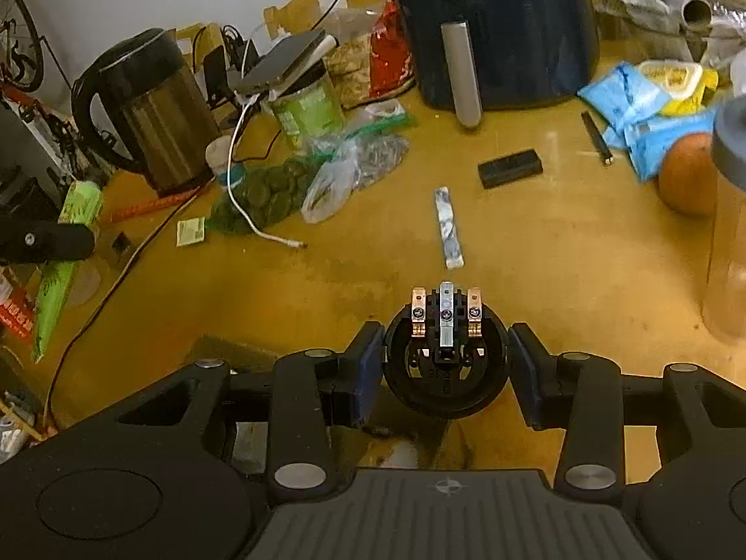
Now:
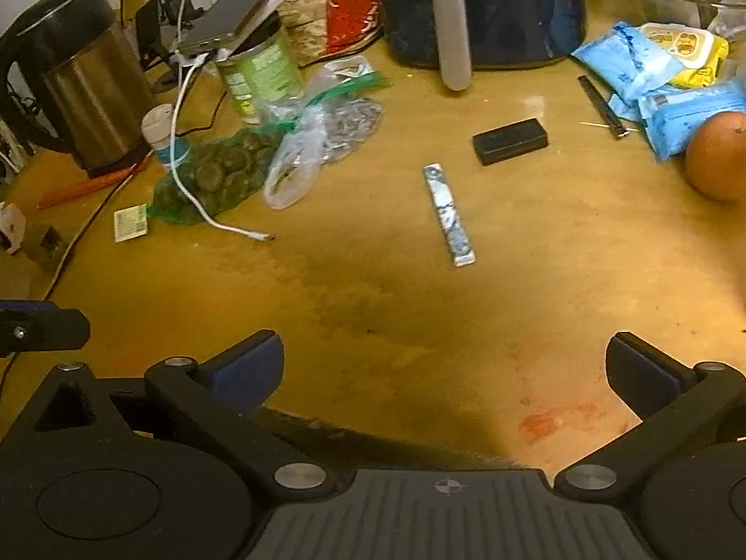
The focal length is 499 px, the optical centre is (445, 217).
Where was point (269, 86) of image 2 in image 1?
[314, 124]
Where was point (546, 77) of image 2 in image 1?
[553, 115]
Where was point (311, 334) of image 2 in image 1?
[325, 319]
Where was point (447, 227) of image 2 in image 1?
[444, 237]
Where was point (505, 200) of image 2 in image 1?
[497, 217]
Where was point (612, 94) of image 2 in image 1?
[607, 127]
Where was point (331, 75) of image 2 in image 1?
[369, 116]
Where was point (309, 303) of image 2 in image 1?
[327, 296]
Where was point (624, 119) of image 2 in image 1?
[612, 147]
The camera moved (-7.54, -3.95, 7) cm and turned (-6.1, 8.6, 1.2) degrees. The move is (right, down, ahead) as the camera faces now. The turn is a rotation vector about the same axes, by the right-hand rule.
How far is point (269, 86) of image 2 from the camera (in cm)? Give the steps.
In image 1: (314, 124)
Lens distortion: too large to triangulate
Depth by eye ≈ 55.9 cm
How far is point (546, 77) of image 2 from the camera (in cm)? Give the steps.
In image 1: (553, 115)
Lens distortion: small
Corrected for the turn = (553, 115) rotated by (6.1, -8.6, -1.2) degrees = (476, 59)
Parallax in x = 476 − 546 = -70 px
Pixels from centre = 476 − 445 = 31 px
Depth = (focal length × move right − pixels from centre × move ahead) / parallax = (499 × (-7.54) − 31 × 7) / (-70) = (-3762.46 − 217) / (-70) = -3979.46 / (-70) = 56.8 cm
